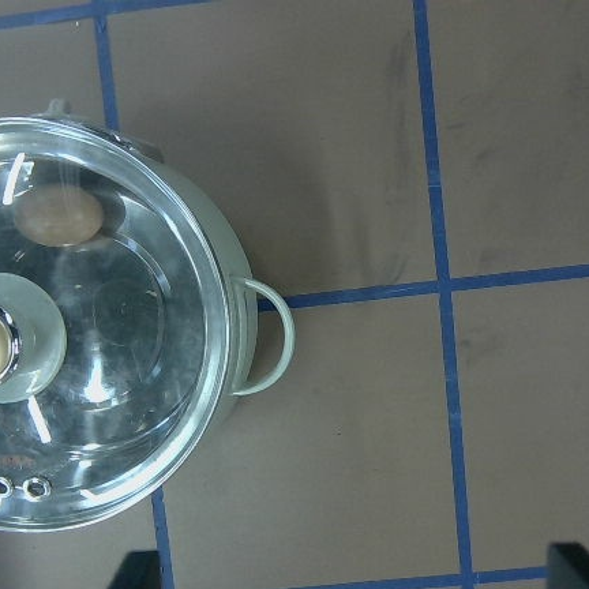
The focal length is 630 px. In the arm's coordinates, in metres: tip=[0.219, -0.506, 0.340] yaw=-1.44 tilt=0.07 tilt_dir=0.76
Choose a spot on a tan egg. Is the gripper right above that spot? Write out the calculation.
Tan egg: pixel (57, 214)
Spot straight below the gripper: (336, 385)
Offset right in the picture: about -0.183 m
Offset up in the picture: about 0.125 m
Picture right, in the arm's axes = (cos(yaw), sin(yaw)) = (cos(-1.44), sin(-1.44)) = (0.130, -0.991)
Picture up, in the arm's axes = (-sin(yaw), cos(yaw)) = (0.991, 0.130)
Move = offset right * picture right + offset up * picture up = -0.183 * (0.130, -0.991) + 0.125 * (0.991, 0.130) = (0.100, 0.198) m
Goal = tip + move = (0.219, -0.506) + (0.100, 0.198) = (0.319, -0.308) m
Distance to move = sqrt(0.100^2 + 0.198^2) = 0.222 m
Lined up (within 0.02 m)? 0.222 >= 0.02, so no
